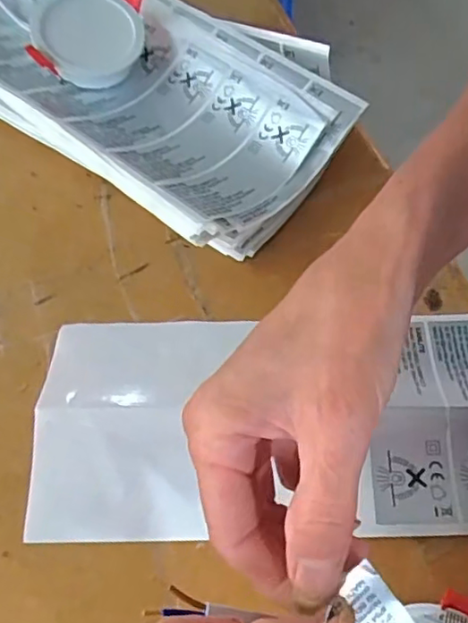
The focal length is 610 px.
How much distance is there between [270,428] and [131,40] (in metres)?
0.339

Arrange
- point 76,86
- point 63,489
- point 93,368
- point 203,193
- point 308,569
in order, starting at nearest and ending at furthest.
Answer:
point 308,569
point 63,489
point 93,368
point 203,193
point 76,86

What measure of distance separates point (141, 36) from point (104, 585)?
355 millimetres

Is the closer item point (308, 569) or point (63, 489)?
point (308, 569)

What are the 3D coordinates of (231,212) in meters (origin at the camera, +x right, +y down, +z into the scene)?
(-0.001, -0.058, 0.359)

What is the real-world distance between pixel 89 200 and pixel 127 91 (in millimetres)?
85

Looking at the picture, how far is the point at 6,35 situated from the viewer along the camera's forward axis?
1.541ft

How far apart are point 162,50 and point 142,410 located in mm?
270

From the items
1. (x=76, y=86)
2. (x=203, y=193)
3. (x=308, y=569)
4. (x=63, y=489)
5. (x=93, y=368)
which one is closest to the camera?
(x=308, y=569)

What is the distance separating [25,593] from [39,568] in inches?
0.46

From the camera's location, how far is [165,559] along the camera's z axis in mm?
288

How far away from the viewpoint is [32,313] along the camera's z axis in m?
0.367

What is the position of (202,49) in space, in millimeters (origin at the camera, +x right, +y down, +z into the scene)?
(-21, -183, 433)

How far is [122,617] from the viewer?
275 millimetres

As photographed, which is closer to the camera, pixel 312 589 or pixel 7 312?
pixel 312 589

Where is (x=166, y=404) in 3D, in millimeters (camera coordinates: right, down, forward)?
(-35, 49, 319)

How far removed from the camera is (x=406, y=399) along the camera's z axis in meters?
0.314

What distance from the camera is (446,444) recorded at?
30.4cm

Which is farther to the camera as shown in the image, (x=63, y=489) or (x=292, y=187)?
(x=292, y=187)

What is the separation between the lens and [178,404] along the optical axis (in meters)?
0.321

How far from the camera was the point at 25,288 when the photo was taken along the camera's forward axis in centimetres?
37.9

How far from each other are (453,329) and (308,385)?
193 millimetres

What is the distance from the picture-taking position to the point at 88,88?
433mm
